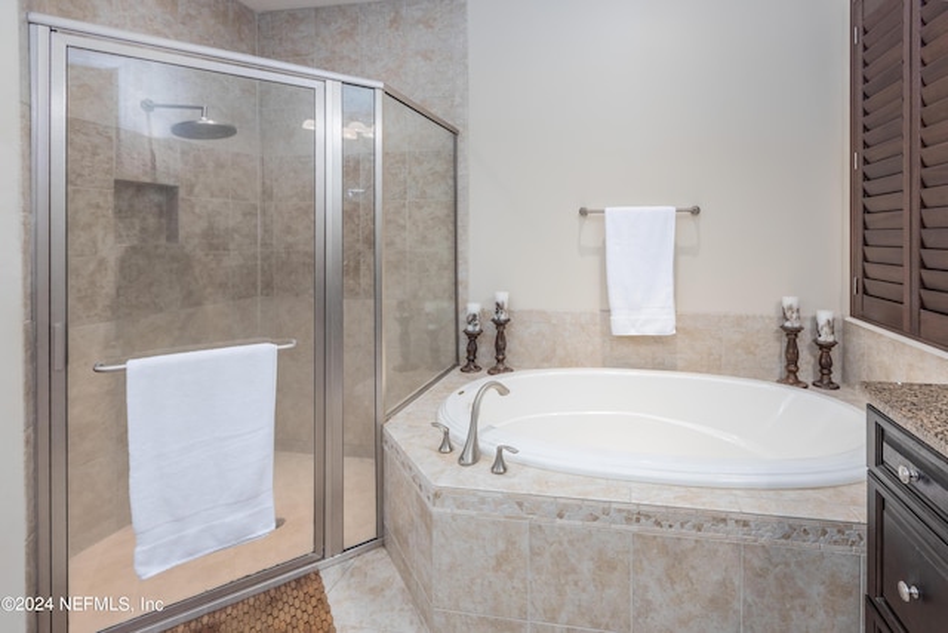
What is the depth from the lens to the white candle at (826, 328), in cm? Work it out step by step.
Edges: (824, 309), (825, 342)
Actual size across the view ≈ 14.2 cm
Size in pixels = sqrt((825 - 824)^2 + (342 - 309)^2) = 33 px
Focal length ≈ 520 px
Distance = focal length * actual size / size in pixels = 520 * 14.2 / 33 = 223.8 cm
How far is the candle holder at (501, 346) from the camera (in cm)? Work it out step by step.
Edges: (500, 318), (500, 374)
Actual size across the view ≈ 28.2 cm
Size in pixels = 374 - 318 = 56 px
Distance = focal length * actual size / size in pixels = 520 * 28.2 / 56 = 261.9 cm
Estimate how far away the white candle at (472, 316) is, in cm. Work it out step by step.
Edges: (474, 302), (472, 332)
Actual size across the view ≈ 15.1 cm
Size in pixels = sqrt((474 - 472)^2 + (332 - 302)^2) = 30 px
Distance = focal length * actual size / size in pixels = 520 * 15.1 / 30 = 261.7 cm
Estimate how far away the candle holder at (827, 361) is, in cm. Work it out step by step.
Edges: (827, 341), (825, 389)
Actual size across the view ≈ 21.5 cm
Size in pixels = sqrt((827 - 825)^2 + (389 - 341)^2) = 48 px
Distance = focal length * actual size / size in pixels = 520 * 21.5 / 48 = 232.9 cm
